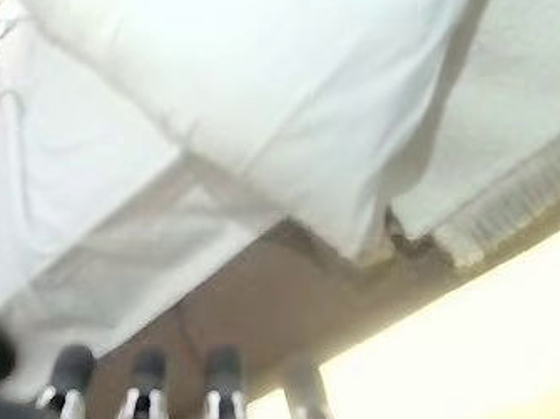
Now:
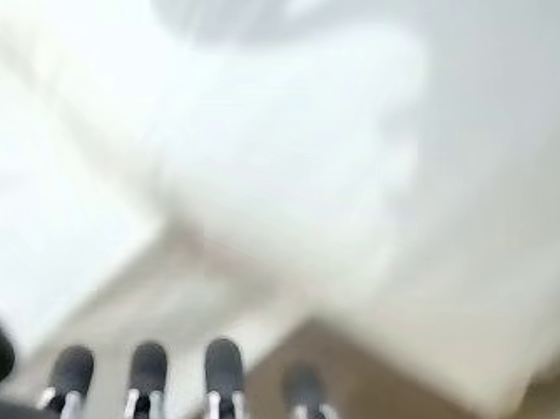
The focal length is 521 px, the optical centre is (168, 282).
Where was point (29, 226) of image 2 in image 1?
[85, 172]
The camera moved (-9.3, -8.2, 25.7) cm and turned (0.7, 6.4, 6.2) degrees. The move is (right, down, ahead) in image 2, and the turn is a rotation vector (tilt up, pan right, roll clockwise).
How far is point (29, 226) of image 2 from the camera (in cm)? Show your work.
In image 1: (85, 172)
Lens distortion: small
Corrected for the turn = (85, 172) rotated by (-0.7, -6.4, -6.2) degrees = (13, 189)
Shift in y = 189 - 226 = -37 px
Pixels from centre = 189 - 282 = -93 px
Depth = (focal length * move down - pixels from centre * move ahead) / shift = (521 * (-8.2) - (-93) * 25.7) / (-37) = (-4272.2 - (-2390.1)) / (-37) = -1882.1 / (-37) = 50.9 cm
